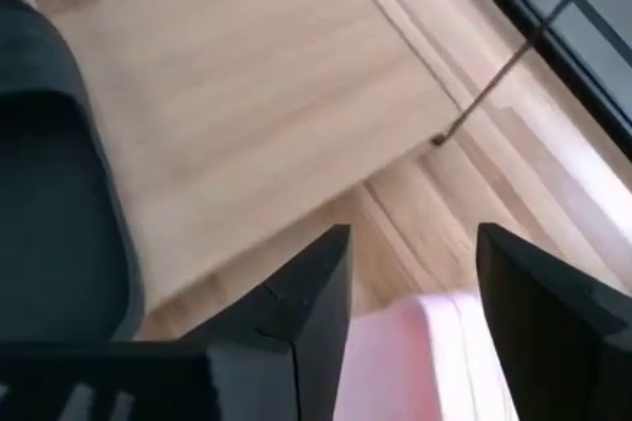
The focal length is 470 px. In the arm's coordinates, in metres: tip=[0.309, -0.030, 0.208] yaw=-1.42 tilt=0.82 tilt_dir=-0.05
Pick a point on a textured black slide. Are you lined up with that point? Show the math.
Textured black slide: at (16, 227)
Going straight down, the gripper lands at: (321, 332)
Offset right in the picture ≈ -0.163 m
Offset up in the picture ≈ 0.039 m
Picture right, in the arm's axes = (cos(yaw), sin(yaw)) = (cos(-1.42), sin(-1.42)) = (0.150, -0.989)
Picture up, in the arm's axes = (-sin(yaw), cos(yaw)) = (0.989, 0.150)
Move = offset right × picture right + offset up × picture up = -0.163 × (0.150, -0.989) + 0.039 × (0.989, 0.150) = (0.014, 0.167) m
New position = tip + move = (0.309, -0.030) + (0.014, 0.167) = (0.323, 0.137) m
Length of the move = √(0.014² + 0.167²) = 0.168 m
Lined up (within 0.02 m)? 0.168 ≥ 0.02, so no
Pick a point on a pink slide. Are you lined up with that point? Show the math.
Pink slide: at (420, 364)
Going straight down, the gripper lands at: (321, 332)
Offset right in the picture ≈ 0.058 m
Offset up in the picture ≈ -0.020 m
Picture right, in the arm's axes = (cos(yaw), sin(yaw)) = (cos(-1.42), sin(-1.42)) = (0.150, -0.989)
Picture up, in the arm's axes = (-sin(yaw), cos(yaw)) = (0.989, 0.150)
Move = offset right × picture right + offset up × picture up = 0.058 × (0.150, -0.989) + (-0.020) × (0.989, 0.150) = (-0.011, -0.060) m
New position = tip + move = (0.309, -0.030) + (-0.011, -0.060) = (0.298, -0.090) m
Length of the move = √((-0.011)² + (-0.060)²) = 0.061 m
Lined up (within 0.02 m)? 0.061 ≥ 0.02, so no
